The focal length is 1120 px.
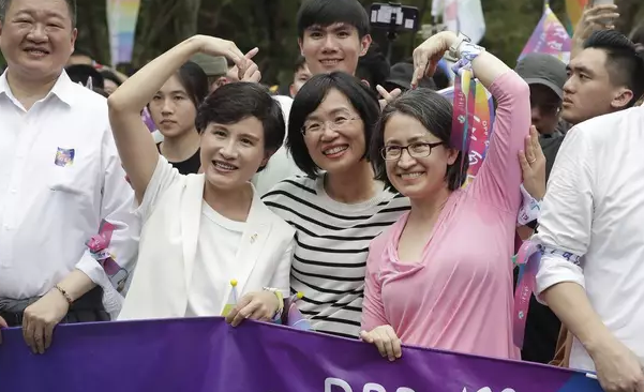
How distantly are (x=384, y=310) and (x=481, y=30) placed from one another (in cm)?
589

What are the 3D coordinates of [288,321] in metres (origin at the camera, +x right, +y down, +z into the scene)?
(-0.13, 0.50, 4.45)

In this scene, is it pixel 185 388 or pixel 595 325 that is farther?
pixel 185 388

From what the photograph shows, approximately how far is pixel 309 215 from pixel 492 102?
2.94 ft

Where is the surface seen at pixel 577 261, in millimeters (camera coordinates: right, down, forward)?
(860, 222, 3757)

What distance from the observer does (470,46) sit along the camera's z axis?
4.41m

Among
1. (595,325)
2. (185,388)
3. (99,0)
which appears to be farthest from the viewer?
(99,0)

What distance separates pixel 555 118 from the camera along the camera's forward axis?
20.1 ft

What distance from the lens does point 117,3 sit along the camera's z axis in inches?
479

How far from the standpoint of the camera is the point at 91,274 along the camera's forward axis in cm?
464

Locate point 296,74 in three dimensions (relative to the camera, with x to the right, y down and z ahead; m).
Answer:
(-0.19, -0.88, 8.10)

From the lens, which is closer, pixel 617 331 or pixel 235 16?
pixel 617 331

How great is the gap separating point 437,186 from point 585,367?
35.9 inches

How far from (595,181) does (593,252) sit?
240 millimetres

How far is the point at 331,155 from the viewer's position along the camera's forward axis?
184 inches

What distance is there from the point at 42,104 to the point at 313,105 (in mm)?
1191

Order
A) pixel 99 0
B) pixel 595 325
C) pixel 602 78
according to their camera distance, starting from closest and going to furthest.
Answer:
pixel 595 325
pixel 602 78
pixel 99 0

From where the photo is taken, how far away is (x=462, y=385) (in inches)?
151

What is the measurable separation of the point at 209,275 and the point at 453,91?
1.19m

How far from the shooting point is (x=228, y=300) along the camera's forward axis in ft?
14.2

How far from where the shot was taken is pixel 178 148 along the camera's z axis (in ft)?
21.8

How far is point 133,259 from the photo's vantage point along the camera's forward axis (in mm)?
4816

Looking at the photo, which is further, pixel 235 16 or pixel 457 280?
pixel 235 16
